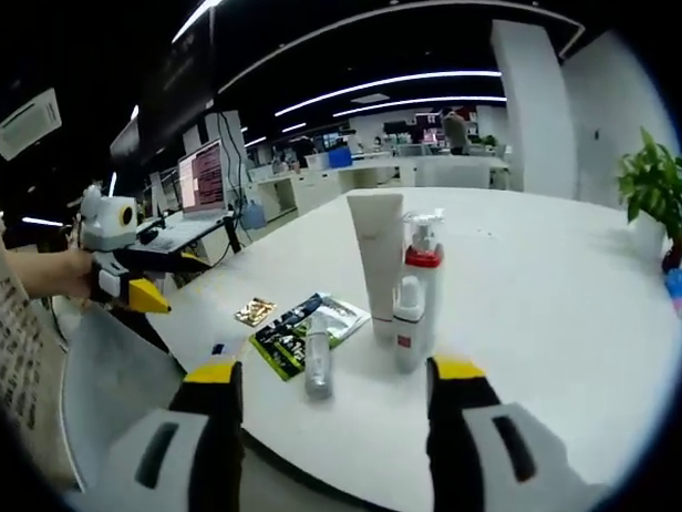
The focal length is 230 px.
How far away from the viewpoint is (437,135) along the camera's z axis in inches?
156.67

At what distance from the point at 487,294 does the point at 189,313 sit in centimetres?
58.2

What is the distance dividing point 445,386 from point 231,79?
13.914ft

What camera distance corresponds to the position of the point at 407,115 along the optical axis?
4770 mm

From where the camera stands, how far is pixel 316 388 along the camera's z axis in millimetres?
216

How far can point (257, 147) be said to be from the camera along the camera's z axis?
516.9 centimetres

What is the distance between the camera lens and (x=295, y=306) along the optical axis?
396 mm

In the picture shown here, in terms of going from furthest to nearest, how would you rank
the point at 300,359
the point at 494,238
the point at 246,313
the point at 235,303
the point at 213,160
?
the point at 213,160
the point at 494,238
the point at 235,303
the point at 246,313
the point at 300,359

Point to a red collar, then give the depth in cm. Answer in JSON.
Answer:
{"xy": [423, 258], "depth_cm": 21.4}

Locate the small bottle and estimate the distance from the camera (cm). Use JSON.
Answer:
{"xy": [316, 355], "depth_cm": 24.9}

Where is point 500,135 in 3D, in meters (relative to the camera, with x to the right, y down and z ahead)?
(3.692, -2.752, 3.852)

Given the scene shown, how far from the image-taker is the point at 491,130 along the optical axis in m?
3.982

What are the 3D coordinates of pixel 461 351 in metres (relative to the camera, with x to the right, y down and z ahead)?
(0.150, 0.118, 0.243)

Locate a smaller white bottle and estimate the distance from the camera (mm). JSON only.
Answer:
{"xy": [407, 324], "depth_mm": 207}

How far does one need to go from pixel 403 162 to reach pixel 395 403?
2.605 metres

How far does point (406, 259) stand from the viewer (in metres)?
0.227

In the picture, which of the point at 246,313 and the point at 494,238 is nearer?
the point at 246,313

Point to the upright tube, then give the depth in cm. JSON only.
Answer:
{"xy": [380, 259], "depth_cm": 25.0}

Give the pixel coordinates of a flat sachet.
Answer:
[302, 331]

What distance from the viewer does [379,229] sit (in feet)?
0.772

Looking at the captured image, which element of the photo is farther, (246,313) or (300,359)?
(246,313)

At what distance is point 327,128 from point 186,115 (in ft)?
18.764
